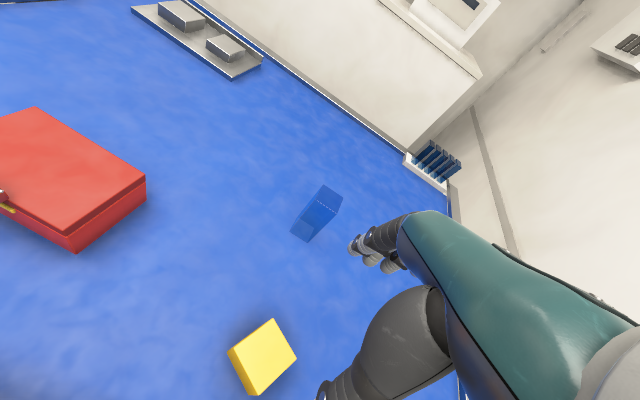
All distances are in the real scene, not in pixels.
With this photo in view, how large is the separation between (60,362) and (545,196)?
1498 mm

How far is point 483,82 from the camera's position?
222.4 cm

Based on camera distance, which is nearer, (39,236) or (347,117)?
(39,236)

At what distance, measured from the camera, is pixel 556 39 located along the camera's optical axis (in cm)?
164.6

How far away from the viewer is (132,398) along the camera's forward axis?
0.880 feet

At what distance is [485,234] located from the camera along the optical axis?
48.84 inches

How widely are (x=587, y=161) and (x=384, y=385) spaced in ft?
4.616

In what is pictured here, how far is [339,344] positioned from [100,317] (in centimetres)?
32.6

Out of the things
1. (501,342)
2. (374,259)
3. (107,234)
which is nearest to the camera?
(501,342)

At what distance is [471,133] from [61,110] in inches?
89.04

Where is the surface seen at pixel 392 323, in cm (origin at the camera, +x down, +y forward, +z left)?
(4.5, 9.1, -2.7)

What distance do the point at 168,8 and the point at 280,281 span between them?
2.396ft

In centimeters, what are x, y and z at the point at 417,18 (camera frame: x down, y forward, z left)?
(-119.6, 163.8, -64.3)

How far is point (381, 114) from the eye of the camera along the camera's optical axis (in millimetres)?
1979

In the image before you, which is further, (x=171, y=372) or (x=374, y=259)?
(x=171, y=372)

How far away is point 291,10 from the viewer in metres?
1.724

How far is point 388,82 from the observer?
1815 millimetres

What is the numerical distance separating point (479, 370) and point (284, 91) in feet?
2.623

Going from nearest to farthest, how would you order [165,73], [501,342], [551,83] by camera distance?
[501,342] < [165,73] < [551,83]

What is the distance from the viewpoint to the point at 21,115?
1.017 ft

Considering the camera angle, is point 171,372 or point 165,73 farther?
point 165,73

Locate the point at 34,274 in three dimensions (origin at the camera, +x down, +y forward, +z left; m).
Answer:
(0.086, 0.286, 0.328)

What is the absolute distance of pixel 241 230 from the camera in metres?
0.436
